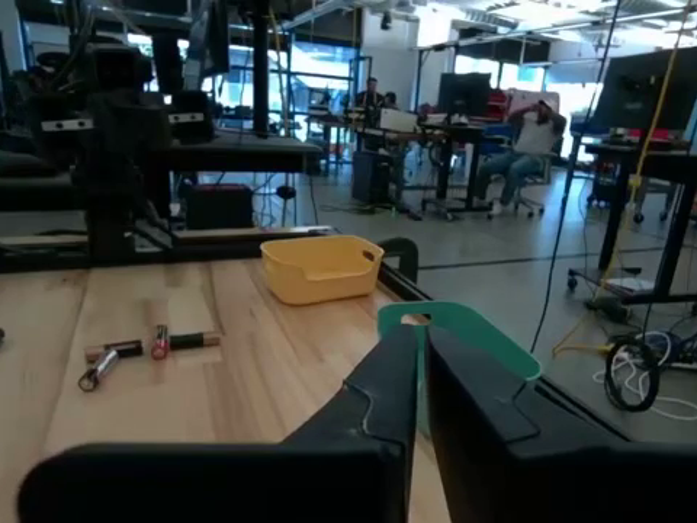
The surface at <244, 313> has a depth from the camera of 0.57 m.
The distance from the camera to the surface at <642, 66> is 2.33 m.
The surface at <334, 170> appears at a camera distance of 5.29 m.
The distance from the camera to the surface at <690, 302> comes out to 2.84 m.
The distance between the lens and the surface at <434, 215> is 4.98 m.
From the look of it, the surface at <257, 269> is 0.73 m from the camera.
